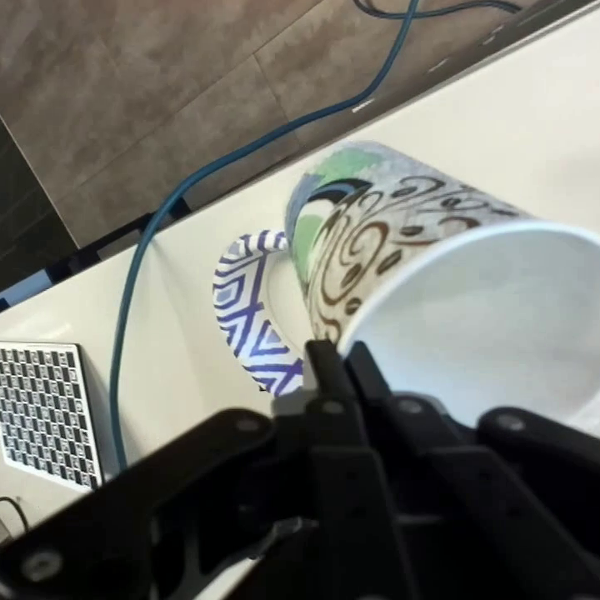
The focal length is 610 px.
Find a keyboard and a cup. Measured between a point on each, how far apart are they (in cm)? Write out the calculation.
Keyboard: at (43, 408), depth ≈ 88.3 cm
Cup: at (509, 317), depth ≈ 19.3 cm
Offset across the image ≈ 38.7 cm
Depth offset = 88.3 − 19.3 = 69.0 cm
Total distance = √(offset across the image² + depth offset²) = √(38.7² + 69.0²) = 79.1 cm
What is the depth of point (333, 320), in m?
0.167
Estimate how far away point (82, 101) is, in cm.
200.7
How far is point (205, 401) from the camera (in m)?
0.642
